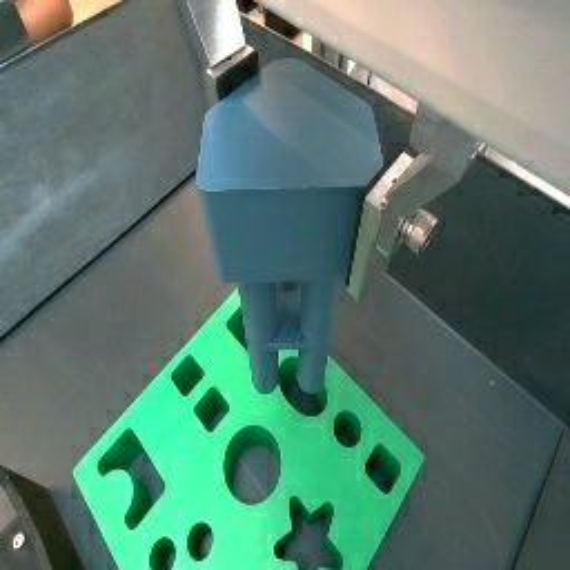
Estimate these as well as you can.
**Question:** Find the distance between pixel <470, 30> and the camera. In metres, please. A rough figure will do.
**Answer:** 0.06 m

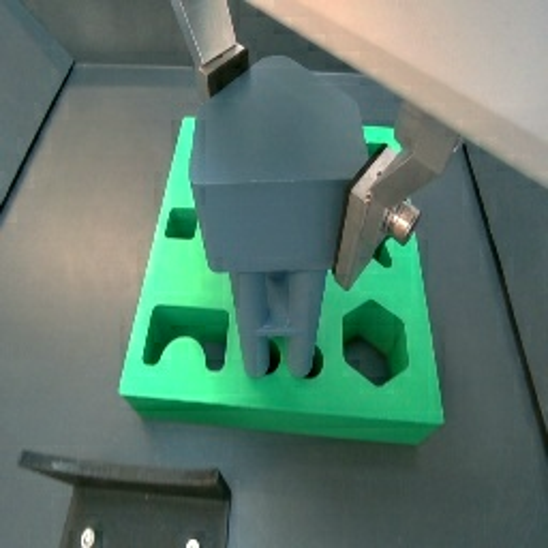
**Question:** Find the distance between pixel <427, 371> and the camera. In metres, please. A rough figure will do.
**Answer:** 0.24 m

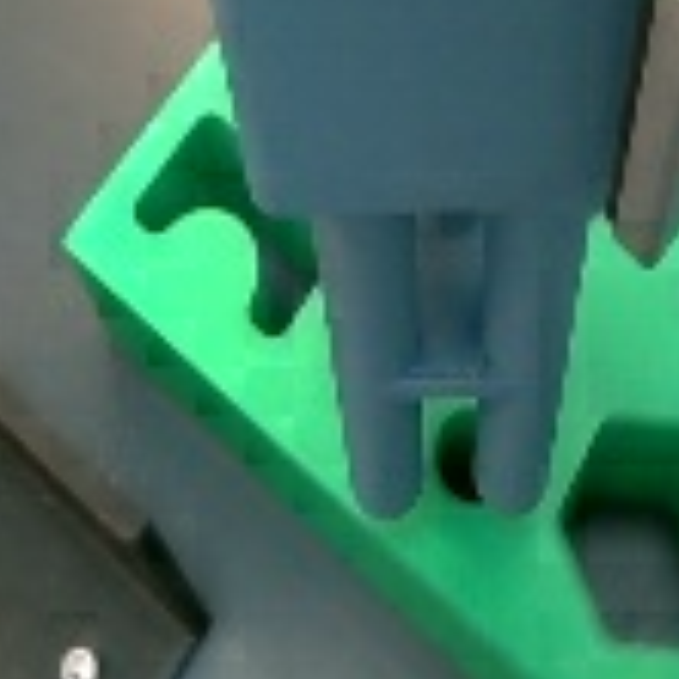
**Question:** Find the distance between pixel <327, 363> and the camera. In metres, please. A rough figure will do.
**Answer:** 0.28 m

